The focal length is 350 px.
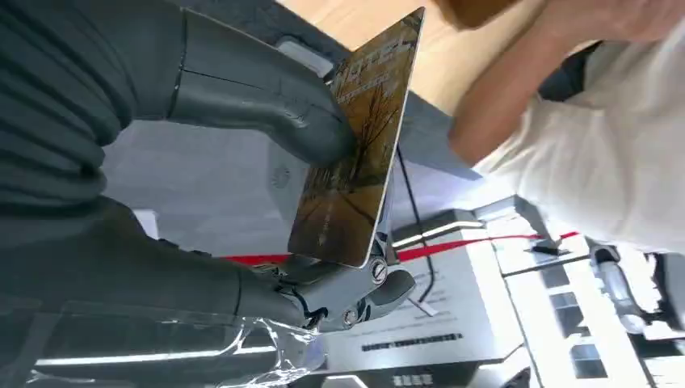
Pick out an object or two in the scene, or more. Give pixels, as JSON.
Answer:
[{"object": "brown printed card", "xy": [356, 154]}]

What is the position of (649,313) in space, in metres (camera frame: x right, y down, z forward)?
(1.249, 0.477, 1.412)

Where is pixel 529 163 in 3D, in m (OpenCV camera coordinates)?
(0.300, -0.053, 0.559)

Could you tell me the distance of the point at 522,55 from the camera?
1.520ft

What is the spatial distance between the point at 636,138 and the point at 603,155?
0.044 metres

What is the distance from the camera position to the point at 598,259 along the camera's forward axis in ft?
5.048

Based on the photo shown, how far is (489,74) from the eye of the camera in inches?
19.86

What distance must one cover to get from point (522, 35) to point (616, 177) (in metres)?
0.249

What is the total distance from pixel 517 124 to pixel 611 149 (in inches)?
5.35

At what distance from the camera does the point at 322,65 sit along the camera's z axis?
60.38 inches

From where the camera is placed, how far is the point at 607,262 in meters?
1.521

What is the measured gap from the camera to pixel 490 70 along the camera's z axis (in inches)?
19.77

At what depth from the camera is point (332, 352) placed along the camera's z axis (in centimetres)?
628.9

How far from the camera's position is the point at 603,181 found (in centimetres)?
51.5
